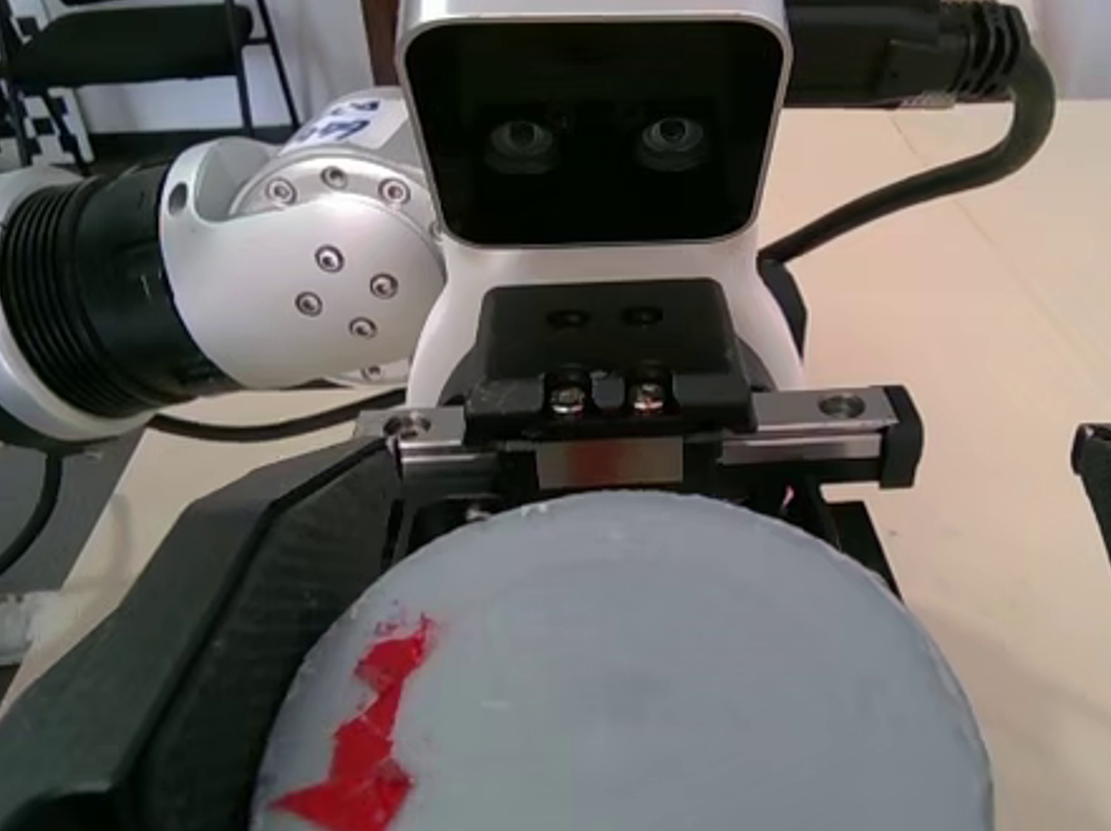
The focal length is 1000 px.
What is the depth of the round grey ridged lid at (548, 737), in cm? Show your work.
True size: about 4.9 cm
Edges: (273, 737), (978, 737)
Size in the image = 978 - 273 = 705 px
Depth = focal length * true size / size in the image = 1000 * 4.9 / 705 = 7.0 cm
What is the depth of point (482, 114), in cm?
11.3
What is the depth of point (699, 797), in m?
0.065
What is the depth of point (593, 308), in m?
0.138
